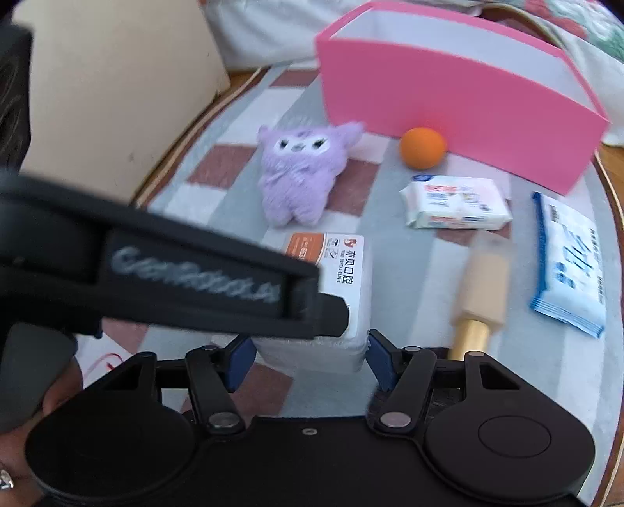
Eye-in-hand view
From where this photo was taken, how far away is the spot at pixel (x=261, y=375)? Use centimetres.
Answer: 19.9 cm
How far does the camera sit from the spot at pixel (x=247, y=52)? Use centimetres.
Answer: 38.9 cm
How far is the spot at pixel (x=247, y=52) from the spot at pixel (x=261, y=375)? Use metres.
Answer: 0.495 m
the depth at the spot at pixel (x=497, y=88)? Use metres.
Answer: 0.170 m
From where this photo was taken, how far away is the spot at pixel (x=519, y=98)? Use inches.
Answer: 6.5 in
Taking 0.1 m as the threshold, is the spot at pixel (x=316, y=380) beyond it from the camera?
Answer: yes
